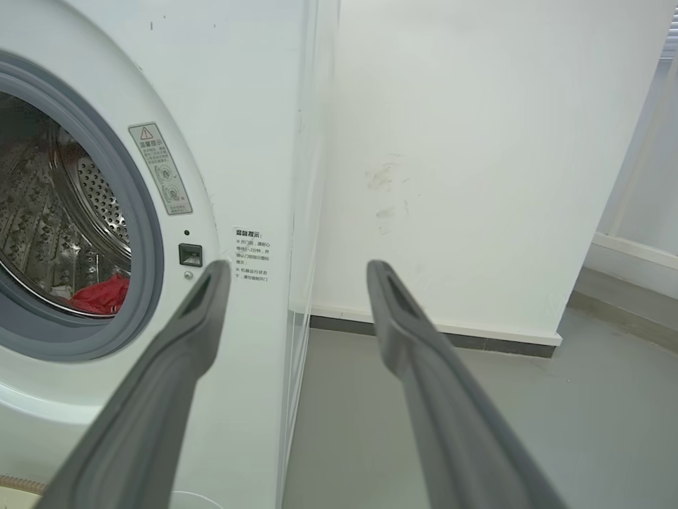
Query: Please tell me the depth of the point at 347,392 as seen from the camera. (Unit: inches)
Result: I'd estimate 33.2 in.
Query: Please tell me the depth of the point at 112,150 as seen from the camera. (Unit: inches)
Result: I'd estimate 11.2 in.
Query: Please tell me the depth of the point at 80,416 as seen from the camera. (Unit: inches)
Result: I'd estimate 16.0 in.
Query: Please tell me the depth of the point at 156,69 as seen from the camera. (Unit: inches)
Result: I'd estimate 9.5 in.
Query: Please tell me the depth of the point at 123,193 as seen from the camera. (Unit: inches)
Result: I'd estimate 11.7 in.
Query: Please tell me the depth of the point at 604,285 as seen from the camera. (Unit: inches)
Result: I'd estimate 55.8 in.
